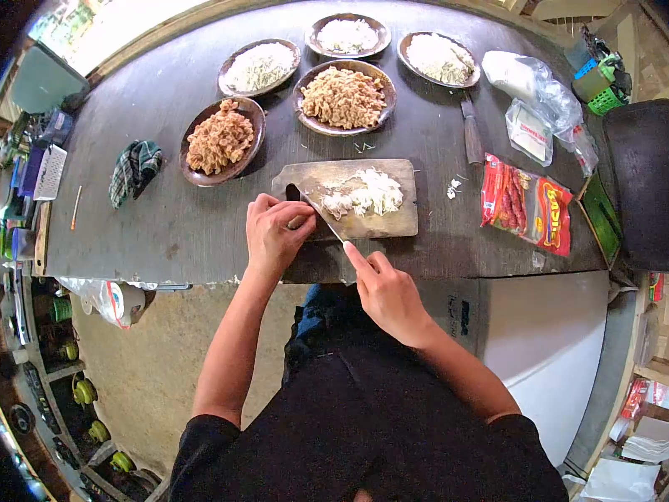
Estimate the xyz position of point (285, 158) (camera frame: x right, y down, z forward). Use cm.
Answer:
(-8.9, -16.6, 43.3)

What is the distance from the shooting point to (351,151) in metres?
0.43

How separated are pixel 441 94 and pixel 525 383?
2.487ft

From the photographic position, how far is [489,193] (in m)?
0.40

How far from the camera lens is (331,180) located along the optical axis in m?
0.41

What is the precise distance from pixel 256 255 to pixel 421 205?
283 millimetres

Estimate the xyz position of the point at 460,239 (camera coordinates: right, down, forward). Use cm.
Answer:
(22.1, -2.1, 41.4)

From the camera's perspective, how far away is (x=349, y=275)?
420 millimetres

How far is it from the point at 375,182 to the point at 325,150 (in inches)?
4.42

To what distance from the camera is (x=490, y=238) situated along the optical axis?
408 millimetres

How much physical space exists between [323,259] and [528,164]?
0.47 m

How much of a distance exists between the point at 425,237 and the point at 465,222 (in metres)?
0.08

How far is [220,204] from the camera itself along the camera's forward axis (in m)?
0.43

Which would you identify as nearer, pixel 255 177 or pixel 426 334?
pixel 426 334

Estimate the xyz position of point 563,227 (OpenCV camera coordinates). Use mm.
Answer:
(493, -57, 387)

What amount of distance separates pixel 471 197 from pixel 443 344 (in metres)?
0.27

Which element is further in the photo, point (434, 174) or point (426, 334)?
point (434, 174)

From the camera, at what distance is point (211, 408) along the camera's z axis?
284 millimetres

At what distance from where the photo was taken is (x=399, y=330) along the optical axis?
32.1 cm

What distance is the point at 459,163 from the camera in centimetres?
41.8
